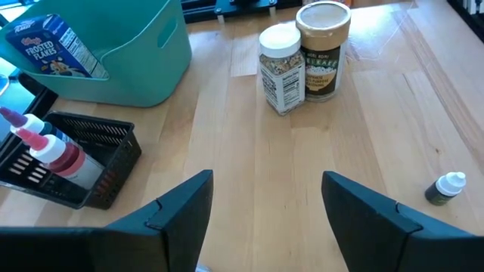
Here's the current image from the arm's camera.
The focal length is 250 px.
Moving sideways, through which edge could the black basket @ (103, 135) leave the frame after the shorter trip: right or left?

left

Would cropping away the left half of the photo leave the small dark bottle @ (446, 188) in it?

yes

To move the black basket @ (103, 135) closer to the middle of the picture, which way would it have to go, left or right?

right

